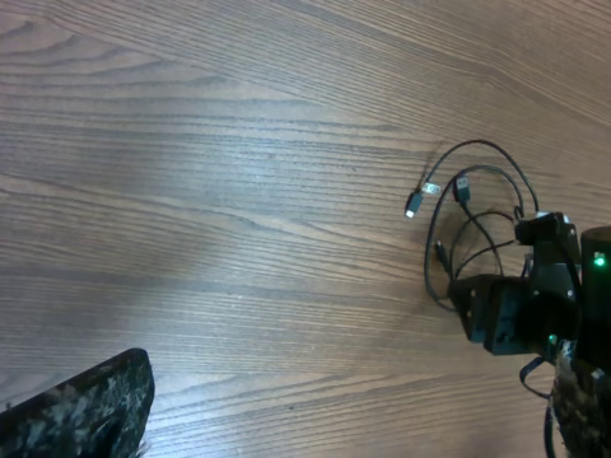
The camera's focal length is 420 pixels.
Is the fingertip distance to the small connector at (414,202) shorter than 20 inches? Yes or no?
Yes.
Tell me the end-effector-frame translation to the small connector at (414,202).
Right: 2.4 inches, down: 4.3 inches and forward: 14.5 inches.
